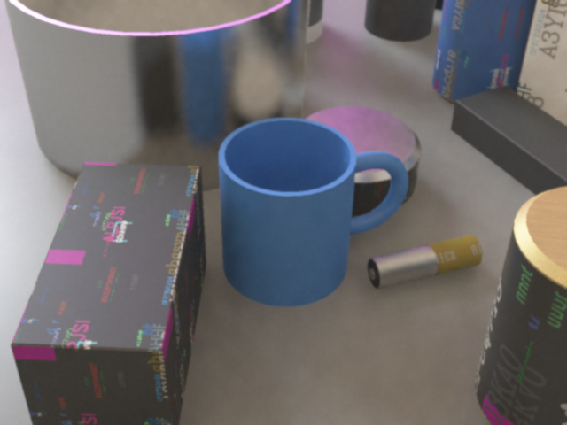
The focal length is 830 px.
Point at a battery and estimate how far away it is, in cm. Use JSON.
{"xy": [423, 261], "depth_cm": 46.6}
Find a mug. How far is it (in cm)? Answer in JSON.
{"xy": [294, 227], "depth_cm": 42.3}
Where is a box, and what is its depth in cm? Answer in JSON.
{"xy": [116, 300], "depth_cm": 36.0}
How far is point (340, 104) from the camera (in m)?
0.63
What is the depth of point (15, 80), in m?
0.65
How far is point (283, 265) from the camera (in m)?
0.44
